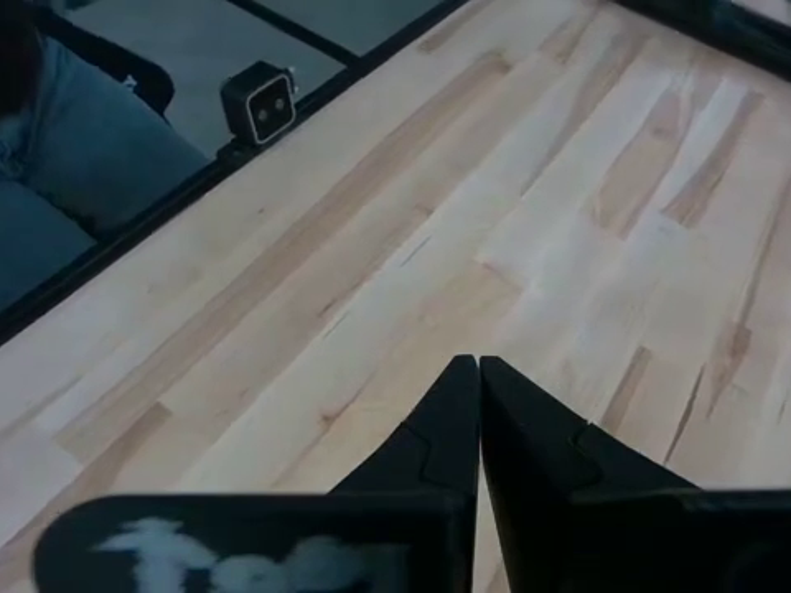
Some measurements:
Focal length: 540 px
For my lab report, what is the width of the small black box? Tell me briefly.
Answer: The real width of the small black box is roughly 53mm.
